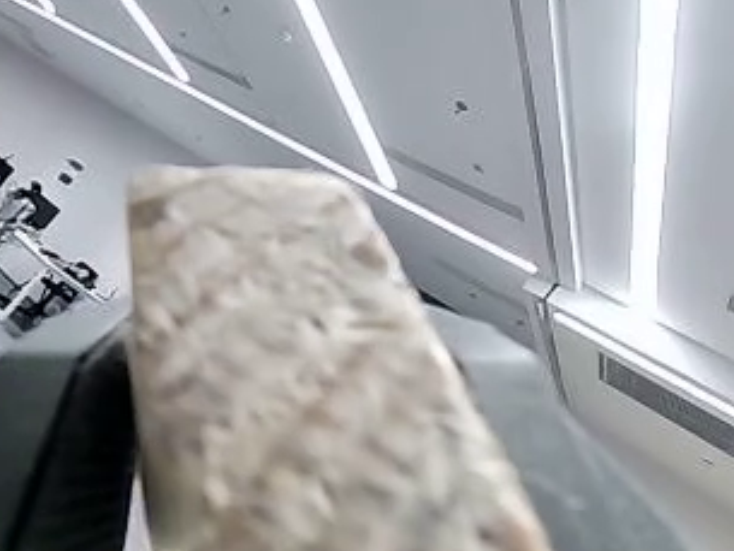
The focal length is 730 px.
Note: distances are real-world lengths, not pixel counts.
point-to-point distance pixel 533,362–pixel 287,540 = 34 mm
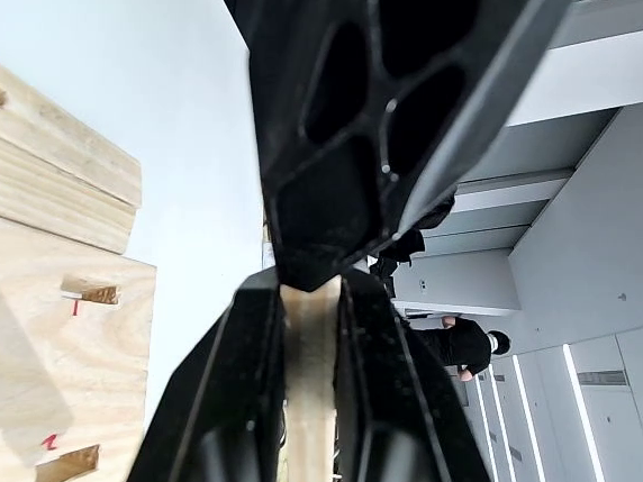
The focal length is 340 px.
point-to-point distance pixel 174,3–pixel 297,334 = 412 mm
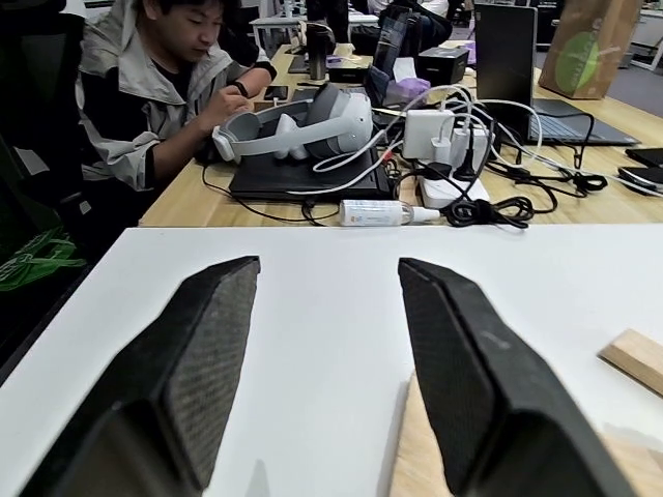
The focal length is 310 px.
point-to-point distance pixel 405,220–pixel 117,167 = 744 mm
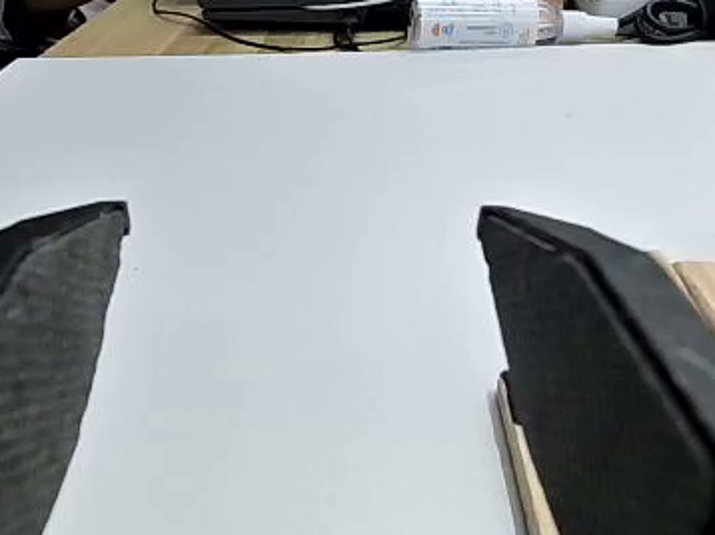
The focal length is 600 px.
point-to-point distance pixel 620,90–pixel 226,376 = 307 mm
